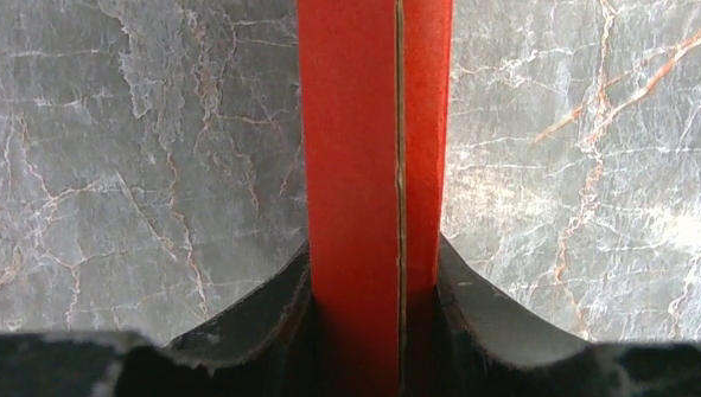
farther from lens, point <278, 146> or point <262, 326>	Point <278, 146>
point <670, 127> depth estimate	171 mm
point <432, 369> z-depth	61 mm
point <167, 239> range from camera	182 mm
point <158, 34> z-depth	157 mm
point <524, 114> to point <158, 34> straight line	119 mm
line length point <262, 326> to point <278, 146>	97 mm
